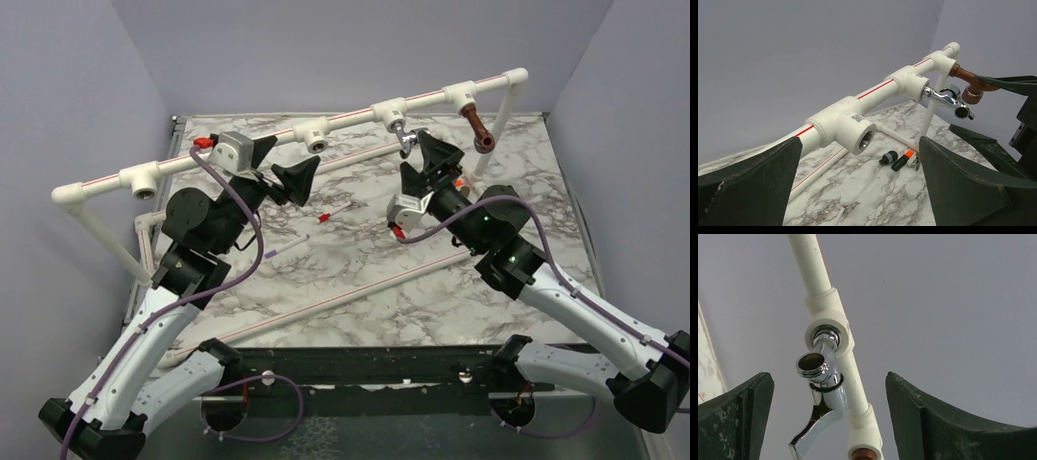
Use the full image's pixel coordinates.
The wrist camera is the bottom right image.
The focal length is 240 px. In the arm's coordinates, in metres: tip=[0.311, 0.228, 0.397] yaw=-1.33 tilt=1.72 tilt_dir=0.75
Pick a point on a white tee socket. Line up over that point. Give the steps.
White tee socket: pixel (830, 331)
Where the gripper would land: (826, 375)
Offset right in the picture ≈ -0.014 m
Offset up in the picture ≈ 0.052 m
Picture right, in the arm's axes = (cos(yaw), sin(yaw)) = (cos(-1.33), sin(-1.33)) = (0.238, -0.971)
Picture up, in the arm's axes = (-sin(yaw), cos(yaw)) = (0.971, 0.238)
Move = offset right × picture right + offset up × picture up = -0.014 × (0.238, -0.971) + 0.052 × (0.971, 0.238) = (0.047, 0.026) m
Target = tip + move = (0.311, 0.228) + (0.047, 0.026) = (0.358, 0.254) m
Length of the move = √(0.047² + 0.026²) = 0.054 m
Lined up already (within 0.02 m)? 0.054 ≥ 0.02, so no
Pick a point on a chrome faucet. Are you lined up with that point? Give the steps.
Chrome faucet: pixel (822, 393)
Where the gripper would land: (826, 375)
Offset right in the picture ≈ 0.016 m
Offset up in the picture ≈ 0.010 m, after correcting for the viewing angle (in raw pixels, the point is below the landing spot)
Picture right, in the arm's axes = (cos(yaw), sin(yaw)) = (cos(-1.33), sin(-1.33)) = (0.238, -0.971)
Picture up, in the arm's axes = (-sin(yaw), cos(yaw)) = (0.971, 0.238)
Move = offset right × picture right + offset up × picture up = 0.016 × (0.238, -0.971) + 0.010 × (0.971, 0.238) = (0.014, -0.013) m
Target = tip + move = (0.311, 0.228) + (0.014, -0.013) = (0.325, 0.215) m
Length of the move = √(0.014² + (-0.013)²) = 0.019 m
Lined up (within 0.02 m)? 0.019 < 0.02, so yes
